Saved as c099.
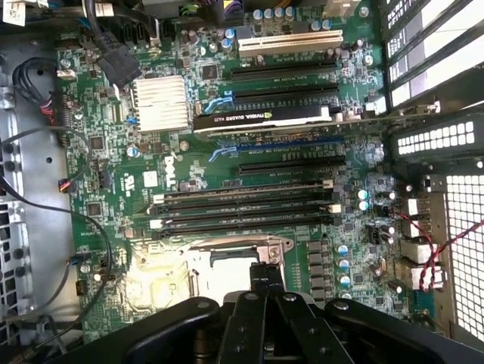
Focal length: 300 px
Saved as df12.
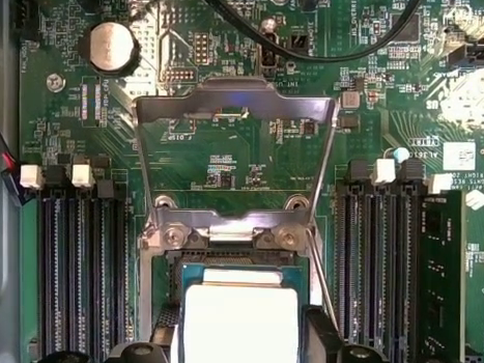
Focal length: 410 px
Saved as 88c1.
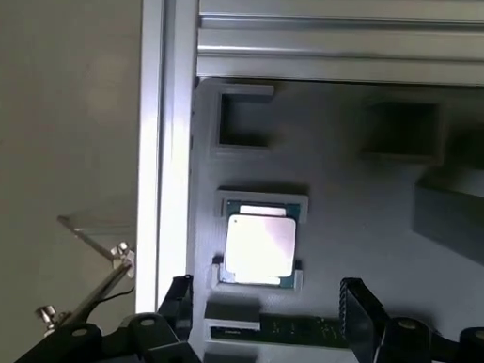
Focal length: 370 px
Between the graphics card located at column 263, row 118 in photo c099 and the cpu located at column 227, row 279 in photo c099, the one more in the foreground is the graphics card.
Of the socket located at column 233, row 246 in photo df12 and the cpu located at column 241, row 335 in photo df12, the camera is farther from the socket.
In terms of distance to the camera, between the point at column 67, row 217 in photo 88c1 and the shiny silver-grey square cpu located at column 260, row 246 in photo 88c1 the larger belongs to the point at column 67, row 217 in photo 88c1.
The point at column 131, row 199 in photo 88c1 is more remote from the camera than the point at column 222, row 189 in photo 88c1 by 81.6 cm.
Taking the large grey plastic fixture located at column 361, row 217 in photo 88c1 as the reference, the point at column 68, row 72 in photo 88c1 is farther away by 78.8 cm.
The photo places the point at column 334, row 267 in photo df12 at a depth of 17.1 cm.
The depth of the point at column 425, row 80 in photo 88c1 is 23.8 cm.
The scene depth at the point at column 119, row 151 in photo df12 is 16.9 cm.
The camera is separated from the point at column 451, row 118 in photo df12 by 17.6 cm.
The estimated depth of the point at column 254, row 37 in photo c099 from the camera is 25.4 cm.
